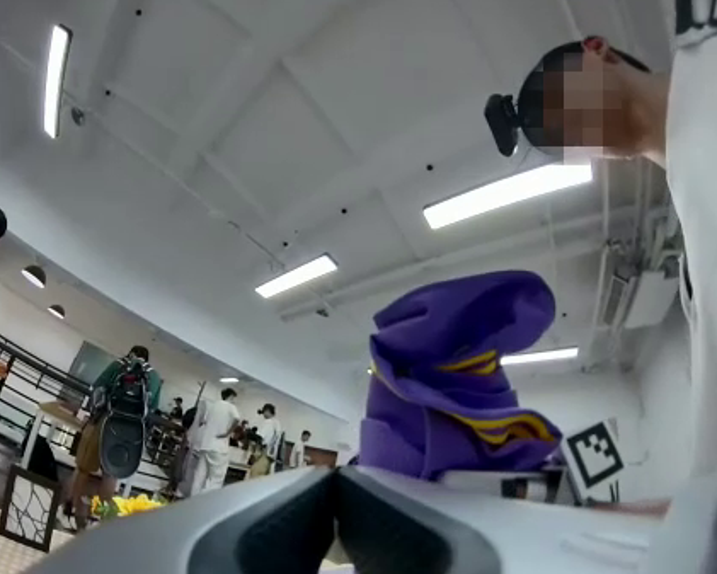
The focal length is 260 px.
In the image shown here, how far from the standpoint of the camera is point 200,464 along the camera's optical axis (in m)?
2.200

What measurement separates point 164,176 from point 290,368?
3626 millimetres

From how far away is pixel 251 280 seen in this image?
4.054 metres

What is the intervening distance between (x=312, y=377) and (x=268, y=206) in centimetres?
321.0

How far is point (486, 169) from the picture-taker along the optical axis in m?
2.299

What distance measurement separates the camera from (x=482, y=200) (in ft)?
5.594

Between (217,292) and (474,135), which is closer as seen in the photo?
(474,135)

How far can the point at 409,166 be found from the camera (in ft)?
8.019

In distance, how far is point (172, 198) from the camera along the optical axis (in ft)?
9.903

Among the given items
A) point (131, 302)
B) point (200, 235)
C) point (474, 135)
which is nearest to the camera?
point (474, 135)

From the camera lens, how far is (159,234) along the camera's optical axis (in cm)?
312.3

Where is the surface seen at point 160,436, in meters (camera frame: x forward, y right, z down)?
(3.292, -3.547, 2.586)

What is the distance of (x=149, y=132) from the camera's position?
2313mm

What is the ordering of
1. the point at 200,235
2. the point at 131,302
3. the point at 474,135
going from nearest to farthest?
1. the point at 474,135
2. the point at 131,302
3. the point at 200,235

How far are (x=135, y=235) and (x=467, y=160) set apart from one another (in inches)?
160.64

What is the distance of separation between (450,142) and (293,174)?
1.584 meters

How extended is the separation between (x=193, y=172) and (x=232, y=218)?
775 millimetres

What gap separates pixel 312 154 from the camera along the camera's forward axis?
252.0 centimetres

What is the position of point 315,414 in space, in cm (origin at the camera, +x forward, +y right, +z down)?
(492.8, -87.2, 269.5)

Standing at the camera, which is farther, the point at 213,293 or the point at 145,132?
the point at 213,293

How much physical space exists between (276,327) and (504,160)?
13.130 ft

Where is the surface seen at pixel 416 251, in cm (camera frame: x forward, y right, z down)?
(314.0, 69.6, -43.8)

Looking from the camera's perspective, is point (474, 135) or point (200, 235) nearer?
point (474, 135)
